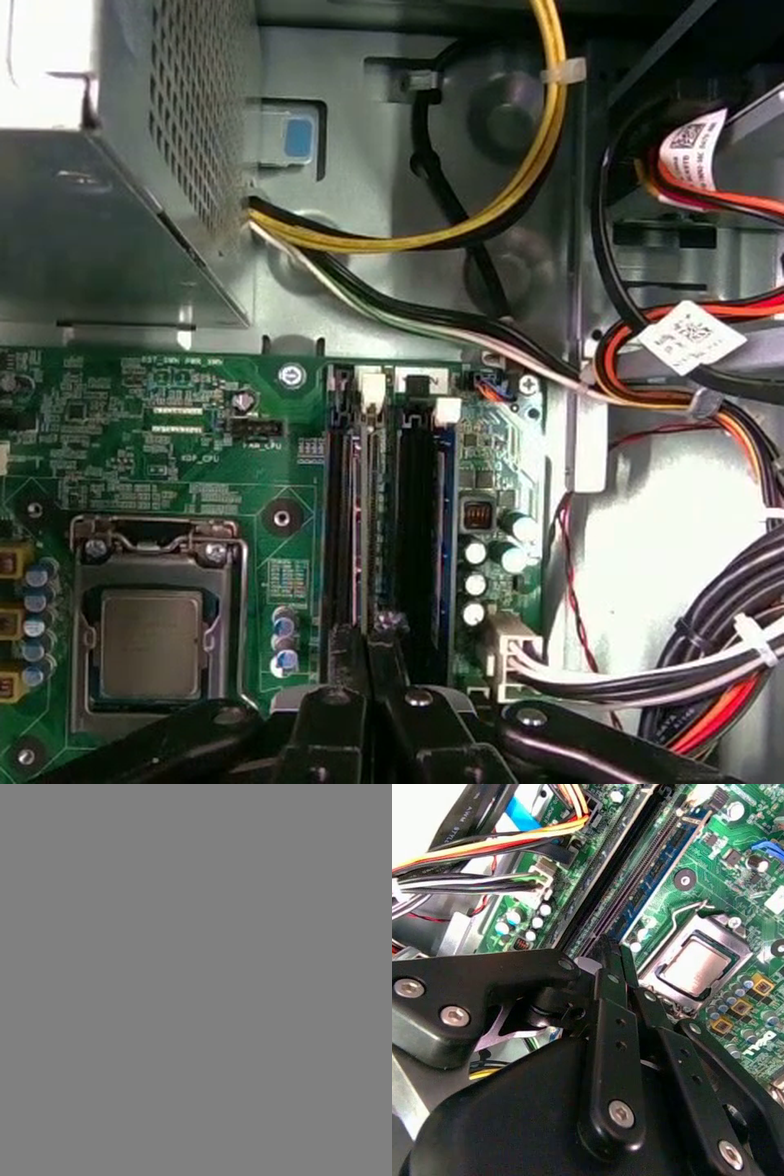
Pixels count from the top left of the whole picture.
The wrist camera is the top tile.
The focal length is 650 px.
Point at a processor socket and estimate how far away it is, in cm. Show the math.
Position in the image: (157, 629)
Opposite edges: (147, 703), (150, 590)
Size in the image = sqrt((150 - 147)^2 + (703 - 590)^2) = 113 px
Actual size: about 3.3 cm
Distance = focal length * actual size / size in the image = 650 * 3.3 / 113 = 19.0 cm
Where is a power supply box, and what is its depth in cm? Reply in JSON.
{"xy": [1, 181], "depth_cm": 7.1}
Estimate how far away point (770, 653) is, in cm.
14.3
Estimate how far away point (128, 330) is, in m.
0.200
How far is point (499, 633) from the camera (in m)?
0.178
